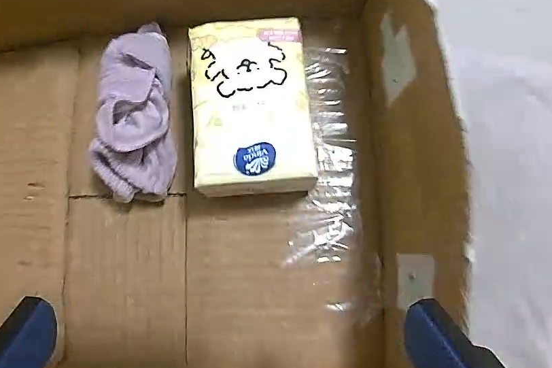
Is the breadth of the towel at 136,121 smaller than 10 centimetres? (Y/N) Y
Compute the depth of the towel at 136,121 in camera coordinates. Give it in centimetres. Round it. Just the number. 24
